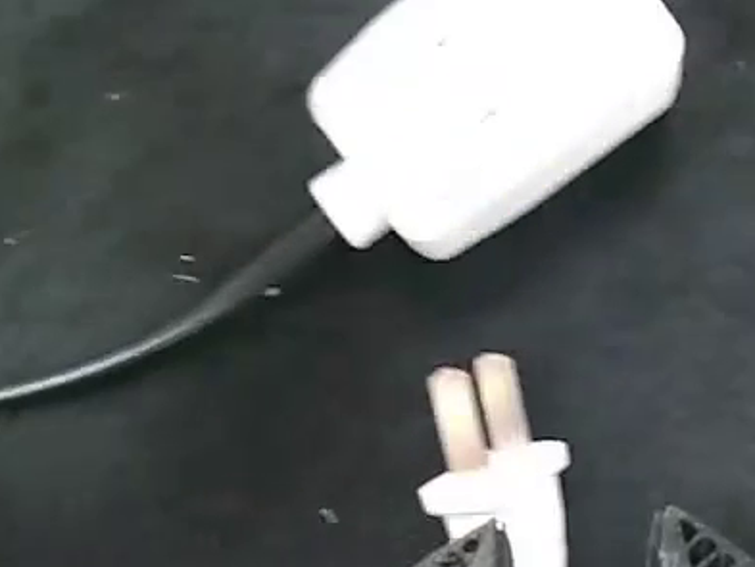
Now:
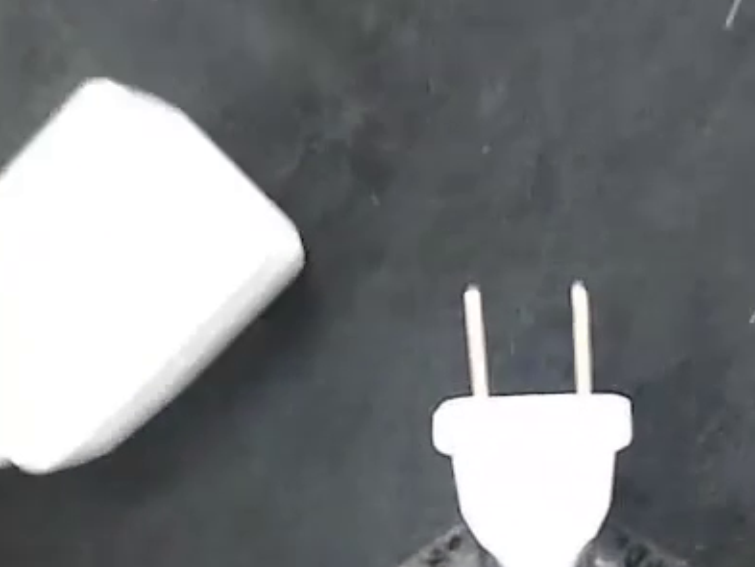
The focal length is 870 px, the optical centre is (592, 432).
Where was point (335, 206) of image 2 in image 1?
[701, 68]
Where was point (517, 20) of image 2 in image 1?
out of view
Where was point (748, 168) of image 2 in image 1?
out of view
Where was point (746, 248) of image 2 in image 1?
out of view
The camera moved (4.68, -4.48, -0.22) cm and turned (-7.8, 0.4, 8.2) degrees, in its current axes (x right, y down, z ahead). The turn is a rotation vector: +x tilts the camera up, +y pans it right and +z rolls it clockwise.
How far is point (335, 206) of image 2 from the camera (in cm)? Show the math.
Match in image 1: (701, 68)
Lens distortion: small
With the camera's turn undone = (701, 68) rotated by (7.8, -0.4, -8.2) degrees = (637, -93)
Shift in x = 637 - 335 = 302 px
Pixels from centre = 637 - 592 = 45 px
Depth = (focal length * move right - pixels from centre * move ahead) / shift = (870 * 4.68 - 45 * (-0.22)) / 302 = (4071.6 - (-9.9)) / 302 = 4081.5 / 302 = 13.5 cm
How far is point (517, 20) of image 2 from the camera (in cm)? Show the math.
Match in image 1: out of view, so can't triangulate
Depth ~ 13.1 cm
